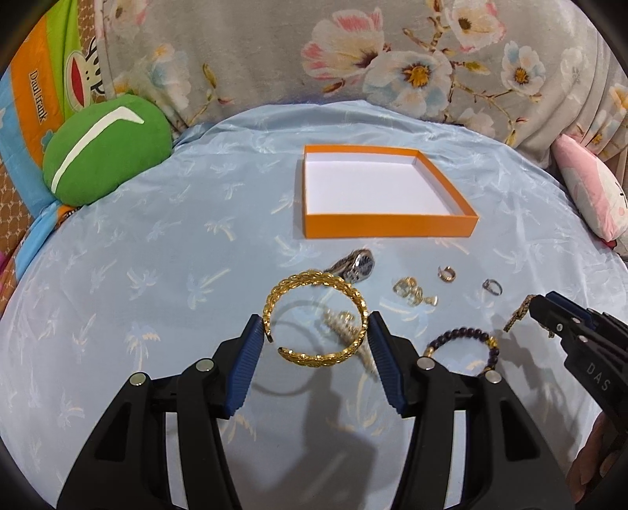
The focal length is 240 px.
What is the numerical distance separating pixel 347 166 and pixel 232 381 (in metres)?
0.38

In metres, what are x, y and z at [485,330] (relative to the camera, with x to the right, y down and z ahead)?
(0.153, 0.067, 0.168)

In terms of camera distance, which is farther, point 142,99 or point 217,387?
point 142,99

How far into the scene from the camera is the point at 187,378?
0.07m

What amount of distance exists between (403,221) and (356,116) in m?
0.31

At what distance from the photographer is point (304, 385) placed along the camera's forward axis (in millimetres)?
146

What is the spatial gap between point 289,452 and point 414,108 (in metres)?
0.66

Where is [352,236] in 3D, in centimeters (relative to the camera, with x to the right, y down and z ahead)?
(4.1, -2.0, 25.2)

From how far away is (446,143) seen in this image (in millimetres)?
424

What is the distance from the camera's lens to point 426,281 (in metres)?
0.21

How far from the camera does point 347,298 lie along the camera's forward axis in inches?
7.83

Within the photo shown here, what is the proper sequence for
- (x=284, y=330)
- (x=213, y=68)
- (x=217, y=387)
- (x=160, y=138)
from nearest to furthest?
(x=217, y=387) < (x=284, y=330) < (x=213, y=68) < (x=160, y=138)

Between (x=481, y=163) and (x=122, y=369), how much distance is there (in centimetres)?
64.0

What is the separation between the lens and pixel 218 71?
401 millimetres

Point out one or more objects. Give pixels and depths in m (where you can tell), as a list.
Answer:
- grey floral fabric (274, 51): 0.376 m
- green cushion (105, 153)
- pale blue cloth (156, 243): 0.249 m

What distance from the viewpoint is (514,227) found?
0.27 meters

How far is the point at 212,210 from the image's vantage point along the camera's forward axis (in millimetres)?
297
